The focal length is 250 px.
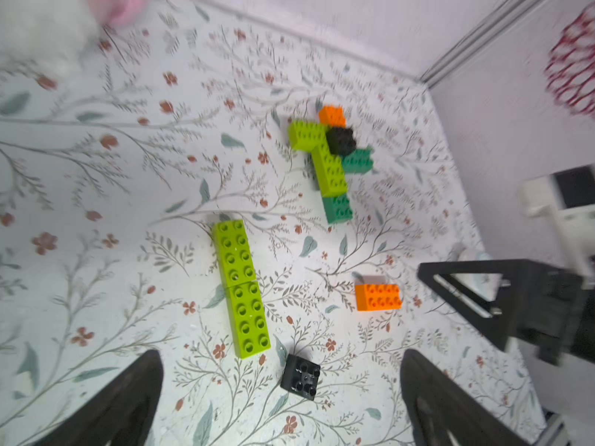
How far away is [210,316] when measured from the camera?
0.250 m

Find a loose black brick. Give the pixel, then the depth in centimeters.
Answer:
(301,376), 26.3 centimeters

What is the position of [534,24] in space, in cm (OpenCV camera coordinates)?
(47.6, -37.4, 52.5)

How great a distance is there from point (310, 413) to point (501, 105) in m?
0.695

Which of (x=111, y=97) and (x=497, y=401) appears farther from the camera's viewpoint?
(x=497, y=401)

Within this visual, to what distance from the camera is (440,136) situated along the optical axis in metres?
0.597

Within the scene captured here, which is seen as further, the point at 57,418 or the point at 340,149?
the point at 340,149

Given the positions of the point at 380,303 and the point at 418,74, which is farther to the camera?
the point at 418,74

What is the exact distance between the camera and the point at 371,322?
0.350 metres

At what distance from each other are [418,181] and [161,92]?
1.505 feet

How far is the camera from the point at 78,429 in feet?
0.190

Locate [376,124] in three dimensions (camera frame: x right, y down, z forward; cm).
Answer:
(15.1, -18.0, 49.2)

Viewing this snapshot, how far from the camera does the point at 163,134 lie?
274mm

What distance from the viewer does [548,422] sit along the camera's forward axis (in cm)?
52.6

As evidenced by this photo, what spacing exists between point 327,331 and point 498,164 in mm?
564

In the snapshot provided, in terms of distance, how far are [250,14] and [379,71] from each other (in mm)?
285

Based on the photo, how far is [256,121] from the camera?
0.344 m

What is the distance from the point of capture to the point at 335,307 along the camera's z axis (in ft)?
1.074
